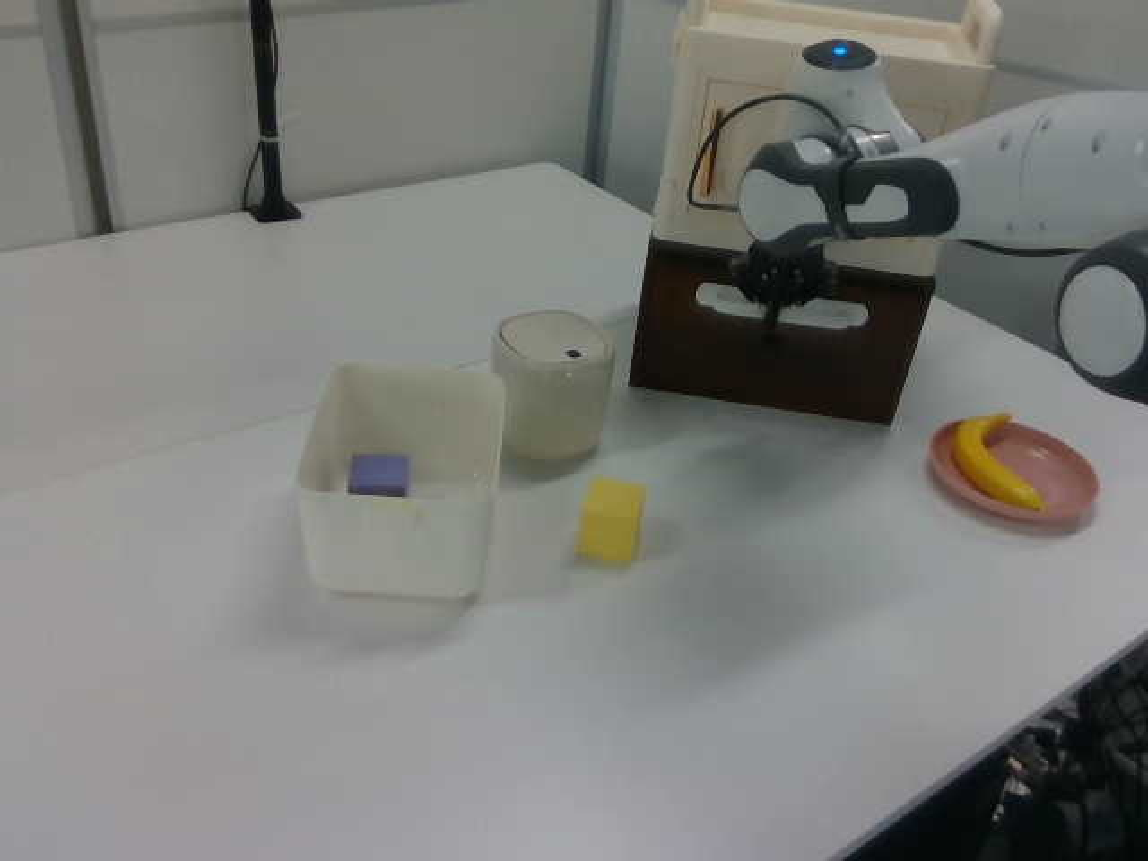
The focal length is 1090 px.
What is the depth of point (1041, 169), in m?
0.749
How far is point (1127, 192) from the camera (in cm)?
69.6
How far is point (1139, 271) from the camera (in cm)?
63.5
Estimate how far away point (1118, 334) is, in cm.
64.1
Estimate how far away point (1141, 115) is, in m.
0.696
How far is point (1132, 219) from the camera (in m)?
0.704
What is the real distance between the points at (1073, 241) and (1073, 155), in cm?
6.4
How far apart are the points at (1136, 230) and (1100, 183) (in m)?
0.038
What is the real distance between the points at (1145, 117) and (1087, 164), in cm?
4.2
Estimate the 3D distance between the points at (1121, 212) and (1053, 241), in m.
0.073
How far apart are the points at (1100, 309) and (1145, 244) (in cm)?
4.5
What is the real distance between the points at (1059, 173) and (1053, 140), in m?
0.025
